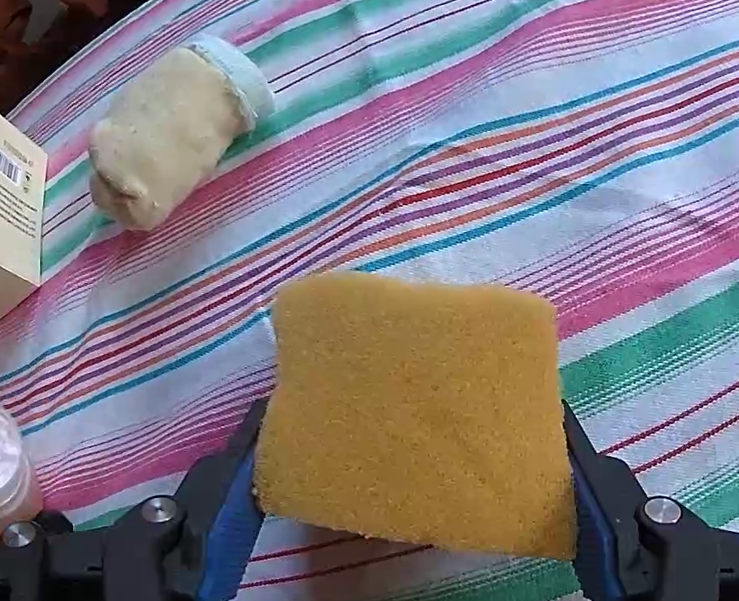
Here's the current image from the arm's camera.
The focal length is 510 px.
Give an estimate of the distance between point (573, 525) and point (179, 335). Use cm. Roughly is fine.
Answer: Around 14 cm.
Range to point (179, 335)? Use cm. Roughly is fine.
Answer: Around 17 cm.
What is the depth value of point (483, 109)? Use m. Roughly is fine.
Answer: Around 0.16 m.
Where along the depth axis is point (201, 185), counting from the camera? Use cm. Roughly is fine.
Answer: Around 19 cm.
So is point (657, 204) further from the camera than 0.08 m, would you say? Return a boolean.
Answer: True
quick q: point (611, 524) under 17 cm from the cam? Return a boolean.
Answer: True
